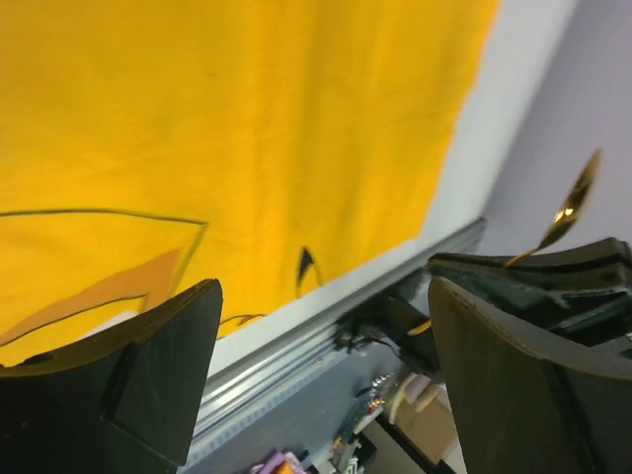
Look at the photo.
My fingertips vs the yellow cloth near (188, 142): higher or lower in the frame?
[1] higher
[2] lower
2
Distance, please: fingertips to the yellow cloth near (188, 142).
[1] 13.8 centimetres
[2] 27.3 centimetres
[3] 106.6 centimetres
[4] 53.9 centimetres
1
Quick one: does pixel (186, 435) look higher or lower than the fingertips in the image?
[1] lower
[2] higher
1
